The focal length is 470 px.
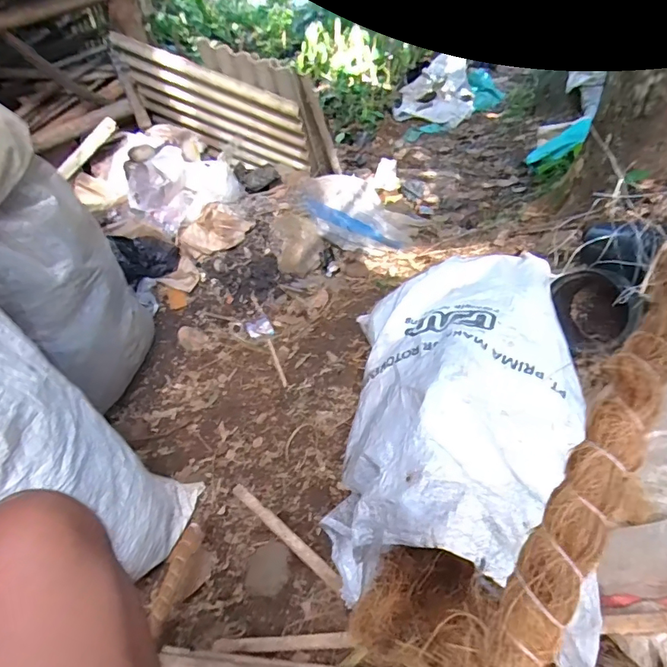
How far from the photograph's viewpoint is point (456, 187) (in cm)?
235.1

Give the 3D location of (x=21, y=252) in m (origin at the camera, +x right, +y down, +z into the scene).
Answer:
(-0.585, -0.152, 0.880)

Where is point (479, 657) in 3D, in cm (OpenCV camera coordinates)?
(7.7, 17.0, 24.7)

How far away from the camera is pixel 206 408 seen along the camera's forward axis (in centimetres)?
114.7

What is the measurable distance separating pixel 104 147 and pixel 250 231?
59.1 cm

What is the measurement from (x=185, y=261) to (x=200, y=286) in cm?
11.2

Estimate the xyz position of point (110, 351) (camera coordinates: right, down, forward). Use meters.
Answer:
(-0.464, 0.036, 0.976)

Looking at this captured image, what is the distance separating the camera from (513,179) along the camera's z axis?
2.393 metres

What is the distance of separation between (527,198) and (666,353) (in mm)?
2045

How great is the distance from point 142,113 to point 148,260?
2.605 ft

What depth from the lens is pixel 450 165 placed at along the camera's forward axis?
8.459 ft

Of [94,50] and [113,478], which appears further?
[94,50]

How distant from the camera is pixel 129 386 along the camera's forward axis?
1.130m

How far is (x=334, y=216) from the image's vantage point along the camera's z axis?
64.91 inches

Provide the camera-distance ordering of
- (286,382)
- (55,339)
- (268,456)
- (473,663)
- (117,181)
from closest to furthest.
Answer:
(473,663) → (55,339) → (268,456) → (286,382) → (117,181)

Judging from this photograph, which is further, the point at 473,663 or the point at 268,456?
the point at 268,456

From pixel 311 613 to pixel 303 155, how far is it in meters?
1.460

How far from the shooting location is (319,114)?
5.120 feet

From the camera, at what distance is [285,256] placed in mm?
1445

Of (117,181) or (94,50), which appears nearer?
(117,181)

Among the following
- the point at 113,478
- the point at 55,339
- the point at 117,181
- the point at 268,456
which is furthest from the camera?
the point at 117,181

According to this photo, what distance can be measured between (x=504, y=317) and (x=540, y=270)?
260 millimetres

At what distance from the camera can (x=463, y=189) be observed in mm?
2353
